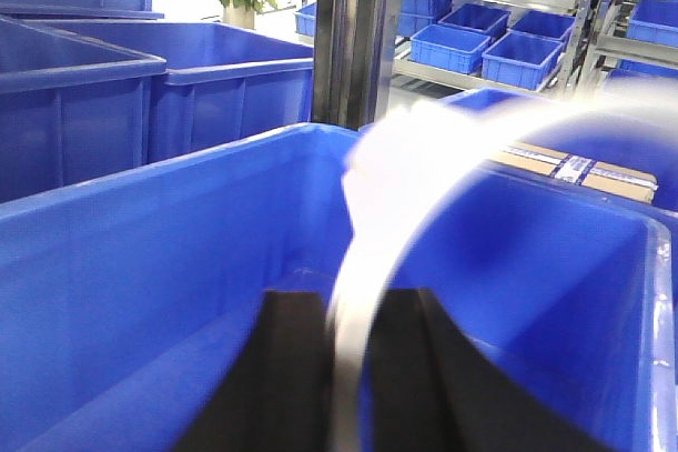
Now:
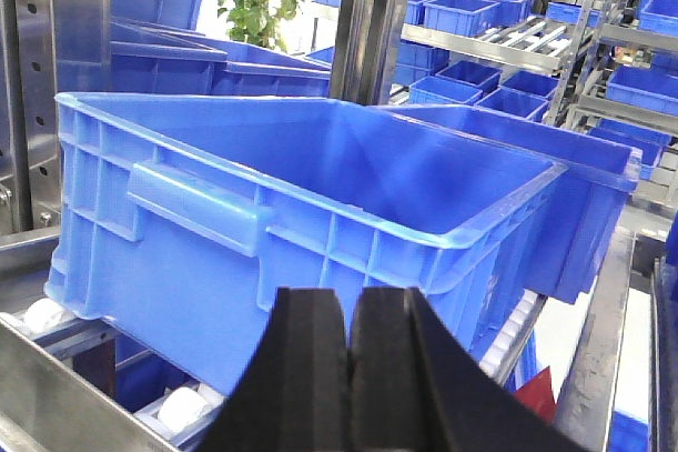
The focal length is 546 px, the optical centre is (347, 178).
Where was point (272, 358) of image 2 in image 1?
on the gripper
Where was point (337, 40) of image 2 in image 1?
[319, 18]
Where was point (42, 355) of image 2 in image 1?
out of view
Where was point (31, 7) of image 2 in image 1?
out of view
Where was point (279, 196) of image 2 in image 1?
out of view
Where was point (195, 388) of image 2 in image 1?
out of view
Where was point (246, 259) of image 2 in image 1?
out of view
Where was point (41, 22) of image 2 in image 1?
out of view
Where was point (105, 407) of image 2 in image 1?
out of view
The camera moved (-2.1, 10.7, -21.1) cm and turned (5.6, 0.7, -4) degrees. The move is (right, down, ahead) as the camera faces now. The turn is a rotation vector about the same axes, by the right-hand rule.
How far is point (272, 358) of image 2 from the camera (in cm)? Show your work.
Match in image 1: it moves with the camera, so can't triangulate
Estimated depth ≈ 9.0 cm
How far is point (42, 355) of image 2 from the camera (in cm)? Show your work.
Match in image 1: out of view, so can't triangulate
Estimated depth ≈ 35.3 cm
